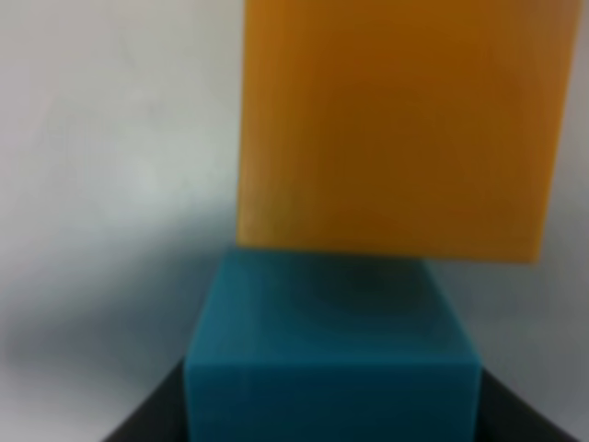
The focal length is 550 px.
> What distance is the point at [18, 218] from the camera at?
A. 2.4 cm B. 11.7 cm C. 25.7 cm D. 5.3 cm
B
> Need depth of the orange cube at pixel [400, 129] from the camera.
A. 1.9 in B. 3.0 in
B
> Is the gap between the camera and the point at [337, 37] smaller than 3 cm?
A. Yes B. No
B
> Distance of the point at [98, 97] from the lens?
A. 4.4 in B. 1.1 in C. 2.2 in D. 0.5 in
A
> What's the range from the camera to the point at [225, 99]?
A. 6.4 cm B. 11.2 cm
B
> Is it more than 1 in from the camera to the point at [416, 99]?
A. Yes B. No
A
